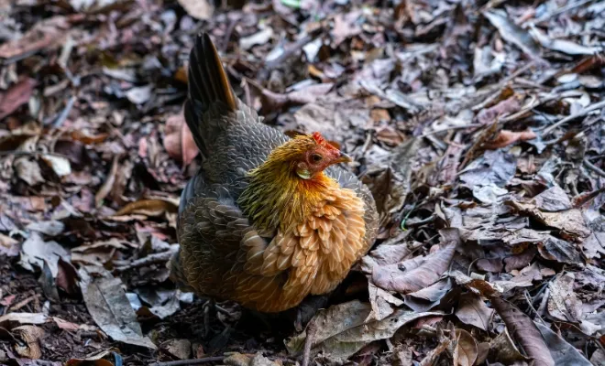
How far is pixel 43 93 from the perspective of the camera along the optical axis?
6336 millimetres

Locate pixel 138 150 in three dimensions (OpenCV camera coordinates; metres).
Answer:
(-1.49, -0.30, 5.69)

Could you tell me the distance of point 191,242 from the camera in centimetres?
371

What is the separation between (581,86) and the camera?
4.54m

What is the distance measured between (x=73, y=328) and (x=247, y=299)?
1.27 m

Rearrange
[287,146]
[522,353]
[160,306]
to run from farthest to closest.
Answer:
[160,306] → [287,146] → [522,353]

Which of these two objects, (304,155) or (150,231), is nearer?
(304,155)

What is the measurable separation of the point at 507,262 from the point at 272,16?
14.1 ft

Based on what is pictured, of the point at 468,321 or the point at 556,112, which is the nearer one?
the point at 468,321

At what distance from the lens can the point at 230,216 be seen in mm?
3512

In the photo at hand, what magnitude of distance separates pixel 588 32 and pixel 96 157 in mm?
4386

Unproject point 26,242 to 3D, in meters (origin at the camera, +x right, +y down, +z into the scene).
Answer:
(-2.06, 0.45, 4.64)

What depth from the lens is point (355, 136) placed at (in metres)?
5.00

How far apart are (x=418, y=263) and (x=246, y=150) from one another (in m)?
1.32

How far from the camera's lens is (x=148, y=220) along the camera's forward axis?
5.18 m

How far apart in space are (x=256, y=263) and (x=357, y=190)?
833mm

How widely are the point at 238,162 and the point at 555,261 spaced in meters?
1.94

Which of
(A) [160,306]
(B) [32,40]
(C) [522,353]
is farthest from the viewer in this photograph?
(B) [32,40]

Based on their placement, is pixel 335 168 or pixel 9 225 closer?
pixel 335 168

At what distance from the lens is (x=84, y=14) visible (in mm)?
7137

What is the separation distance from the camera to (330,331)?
335 cm

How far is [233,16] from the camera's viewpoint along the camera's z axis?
685 cm

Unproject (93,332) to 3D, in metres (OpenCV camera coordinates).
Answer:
(-1.32, 0.95, 3.95)
